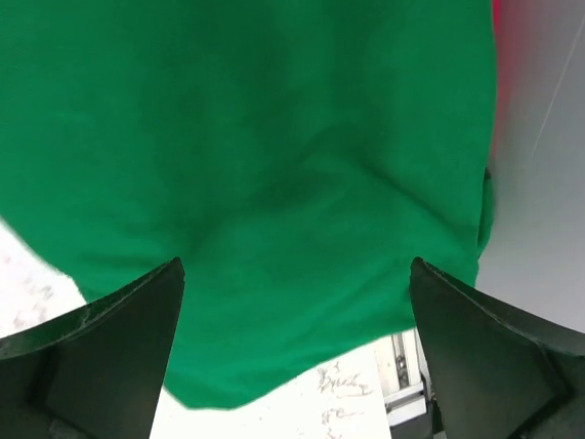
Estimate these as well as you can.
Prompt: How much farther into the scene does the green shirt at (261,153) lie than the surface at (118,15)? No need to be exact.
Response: 3 centimetres

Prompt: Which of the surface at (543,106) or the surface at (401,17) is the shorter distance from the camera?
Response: the surface at (401,17)

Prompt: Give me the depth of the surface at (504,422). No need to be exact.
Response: 8 centimetres

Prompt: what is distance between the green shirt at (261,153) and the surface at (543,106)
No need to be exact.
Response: 12 centimetres

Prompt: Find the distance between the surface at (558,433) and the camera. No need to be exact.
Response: 7 centimetres

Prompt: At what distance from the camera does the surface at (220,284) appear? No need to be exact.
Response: 17 centimetres

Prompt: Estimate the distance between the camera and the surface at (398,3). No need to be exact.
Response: 14 centimetres

